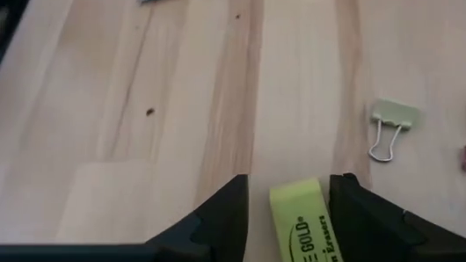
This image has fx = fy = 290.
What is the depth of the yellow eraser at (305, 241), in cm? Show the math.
True size ≈ 1.9 cm
Edges: (279, 250), (333, 233)
Size in the image = sqrt((333 - 279)^2 + (250 - 233)^2) = 57 px
Distance = focal length * true size / size in the image = 290 * 1.9 / 57 = 9.7 cm
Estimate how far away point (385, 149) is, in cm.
11.5
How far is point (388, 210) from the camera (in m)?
0.075
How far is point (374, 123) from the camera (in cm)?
11.9
